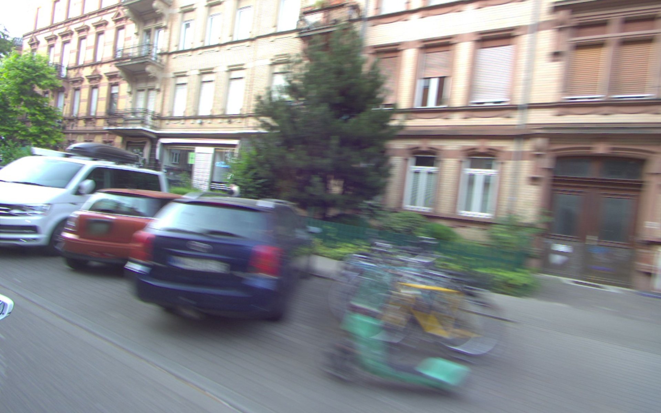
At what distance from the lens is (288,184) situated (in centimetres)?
1054

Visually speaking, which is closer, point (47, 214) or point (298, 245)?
point (298, 245)

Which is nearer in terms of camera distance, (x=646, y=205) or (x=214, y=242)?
(x=214, y=242)

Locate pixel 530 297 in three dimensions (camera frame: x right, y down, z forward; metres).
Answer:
(4.32, 1.72, 7.37)

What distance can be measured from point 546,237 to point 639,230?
221cm

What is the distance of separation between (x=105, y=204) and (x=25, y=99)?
20403mm

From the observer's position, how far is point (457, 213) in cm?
1162

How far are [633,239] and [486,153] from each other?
181 inches

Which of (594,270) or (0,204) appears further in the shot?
(594,270)

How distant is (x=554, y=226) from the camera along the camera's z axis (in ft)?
34.5

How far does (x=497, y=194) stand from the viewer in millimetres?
11123

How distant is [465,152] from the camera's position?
11.6m

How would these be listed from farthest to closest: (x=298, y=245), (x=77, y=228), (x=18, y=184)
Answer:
(x=18, y=184) > (x=77, y=228) > (x=298, y=245)

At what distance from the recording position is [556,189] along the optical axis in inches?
415

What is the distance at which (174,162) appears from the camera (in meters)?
20.0

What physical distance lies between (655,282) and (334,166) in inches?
359

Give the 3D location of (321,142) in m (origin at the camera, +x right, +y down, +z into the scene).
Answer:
(-0.34, -2.24, 10.79)

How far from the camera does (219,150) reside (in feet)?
57.0

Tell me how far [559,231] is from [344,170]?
271 inches

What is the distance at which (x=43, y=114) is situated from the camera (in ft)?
66.3

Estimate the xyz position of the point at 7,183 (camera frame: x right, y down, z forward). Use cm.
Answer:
(-622, -59, 652)

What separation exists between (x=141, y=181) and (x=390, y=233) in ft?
23.1

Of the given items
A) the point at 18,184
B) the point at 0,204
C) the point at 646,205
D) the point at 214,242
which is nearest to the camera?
the point at 214,242
